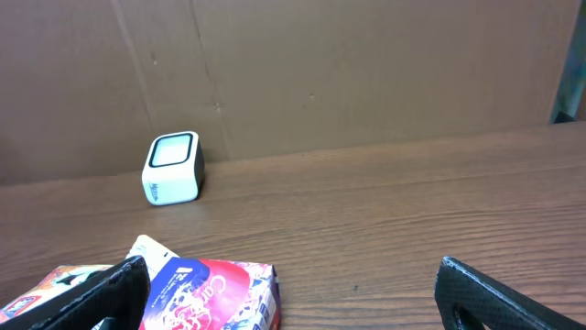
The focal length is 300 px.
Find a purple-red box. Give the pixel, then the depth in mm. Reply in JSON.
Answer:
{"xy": [215, 293], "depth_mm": 252}

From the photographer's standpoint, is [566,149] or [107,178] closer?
[566,149]

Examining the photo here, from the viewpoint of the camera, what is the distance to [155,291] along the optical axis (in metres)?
0.27

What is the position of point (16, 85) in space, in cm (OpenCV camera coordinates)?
(-57.1, -16.2, 61.2)

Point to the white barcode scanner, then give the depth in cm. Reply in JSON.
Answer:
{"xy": [172, 167], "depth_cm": 50.5}

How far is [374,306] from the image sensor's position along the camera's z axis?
286 millimetres

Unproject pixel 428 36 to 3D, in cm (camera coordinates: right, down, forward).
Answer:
(25.7, -23.7, 54.7)

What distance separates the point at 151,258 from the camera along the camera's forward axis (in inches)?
12.96

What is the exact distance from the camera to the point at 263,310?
0.794 feet

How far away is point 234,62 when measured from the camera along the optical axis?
579 millimetres

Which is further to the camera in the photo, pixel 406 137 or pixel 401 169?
pixel 406 137

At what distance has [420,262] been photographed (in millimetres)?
328

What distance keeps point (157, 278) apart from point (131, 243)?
0.18 metres

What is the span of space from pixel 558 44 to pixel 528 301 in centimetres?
70.2

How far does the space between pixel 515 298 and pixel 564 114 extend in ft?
2.47

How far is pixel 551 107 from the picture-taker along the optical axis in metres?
0.60

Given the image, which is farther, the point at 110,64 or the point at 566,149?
the point at 110,64

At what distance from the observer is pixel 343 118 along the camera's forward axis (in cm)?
62.1

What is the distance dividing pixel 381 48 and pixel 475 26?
171mm
